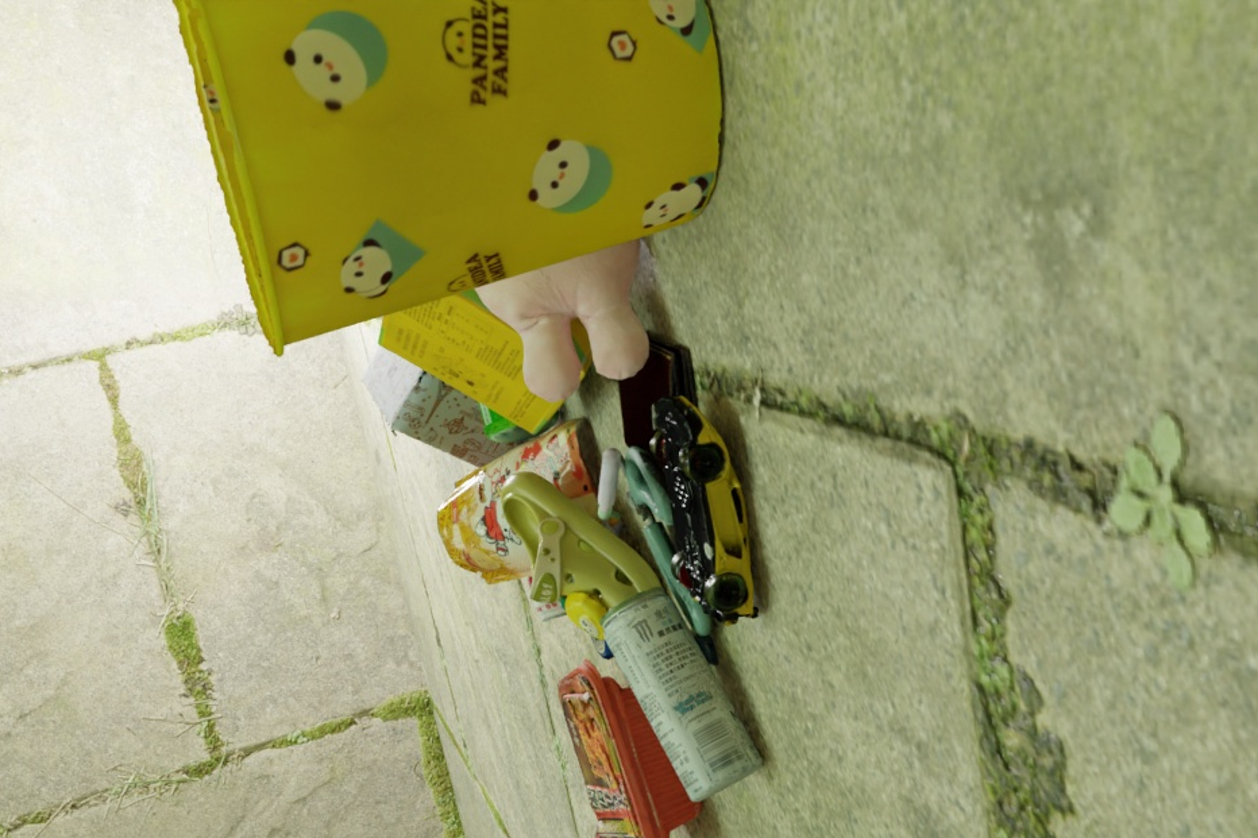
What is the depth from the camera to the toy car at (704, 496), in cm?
78.2
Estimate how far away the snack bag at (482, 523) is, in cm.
113.0
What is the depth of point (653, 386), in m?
0.851
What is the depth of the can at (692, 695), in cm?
88.5
